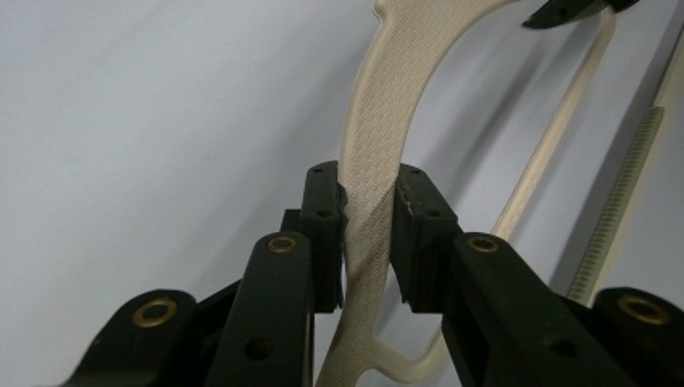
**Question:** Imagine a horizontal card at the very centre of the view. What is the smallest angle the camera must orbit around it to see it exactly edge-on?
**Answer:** Roughly 75°.

